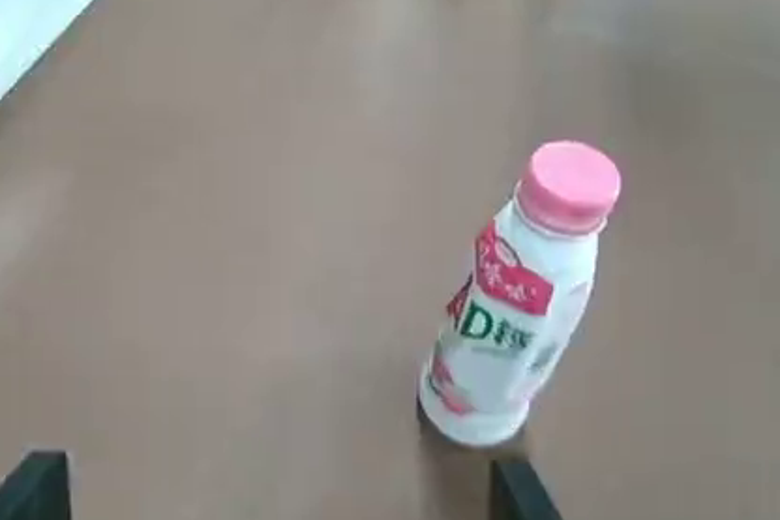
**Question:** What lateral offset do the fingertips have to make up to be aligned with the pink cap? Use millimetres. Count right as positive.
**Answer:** 111

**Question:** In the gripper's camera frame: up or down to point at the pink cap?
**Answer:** up

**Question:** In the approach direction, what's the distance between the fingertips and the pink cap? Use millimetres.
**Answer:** 158

